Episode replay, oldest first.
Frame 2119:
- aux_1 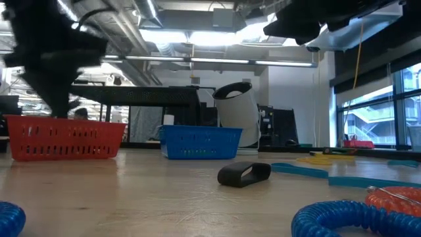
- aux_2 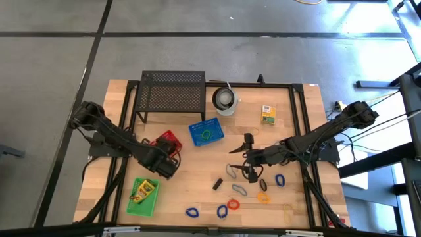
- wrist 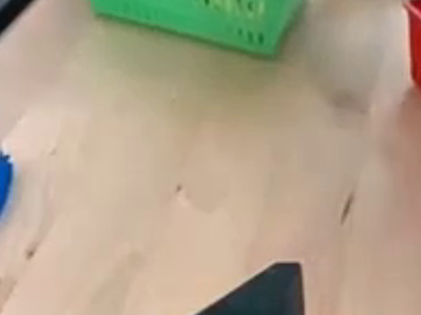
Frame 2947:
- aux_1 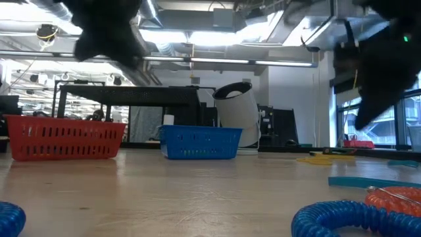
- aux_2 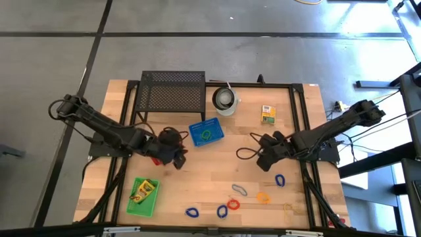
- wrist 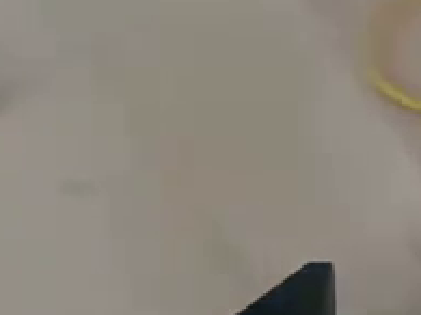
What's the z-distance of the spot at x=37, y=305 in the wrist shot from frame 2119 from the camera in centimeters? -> 32.9
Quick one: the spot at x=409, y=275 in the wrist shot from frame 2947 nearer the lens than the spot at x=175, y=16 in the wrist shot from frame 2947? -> Yes.
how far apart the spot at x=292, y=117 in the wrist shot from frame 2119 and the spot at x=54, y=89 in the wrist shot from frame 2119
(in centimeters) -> 13.7
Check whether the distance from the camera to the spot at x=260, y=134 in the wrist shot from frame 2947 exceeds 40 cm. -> No.
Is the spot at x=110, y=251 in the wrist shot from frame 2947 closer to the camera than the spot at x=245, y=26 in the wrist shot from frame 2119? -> Yes.
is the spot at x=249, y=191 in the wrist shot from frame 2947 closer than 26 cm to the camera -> Yes.
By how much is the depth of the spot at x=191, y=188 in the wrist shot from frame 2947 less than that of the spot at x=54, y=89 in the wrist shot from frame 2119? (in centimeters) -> 26.4
